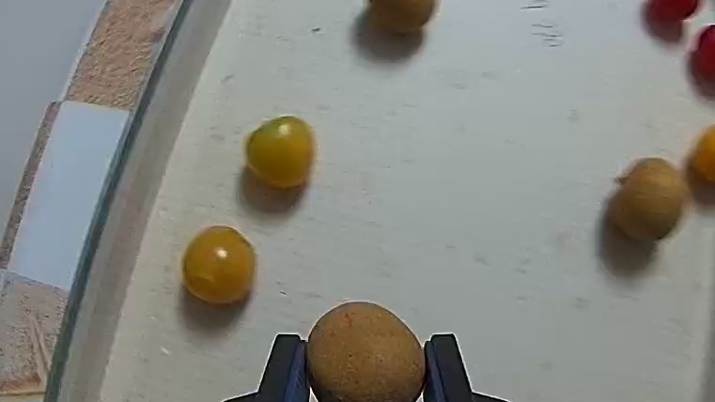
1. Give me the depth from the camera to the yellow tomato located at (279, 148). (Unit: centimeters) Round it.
The depth is 17 cm.
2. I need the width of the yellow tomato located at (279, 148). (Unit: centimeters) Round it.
Best guess: 2 cm.
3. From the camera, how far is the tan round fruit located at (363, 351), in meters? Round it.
Roughly 0.11 m.
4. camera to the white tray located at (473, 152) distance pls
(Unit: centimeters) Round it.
Maybe 19 cm.
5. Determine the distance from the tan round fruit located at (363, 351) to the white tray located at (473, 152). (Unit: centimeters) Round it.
Around 10 cm.
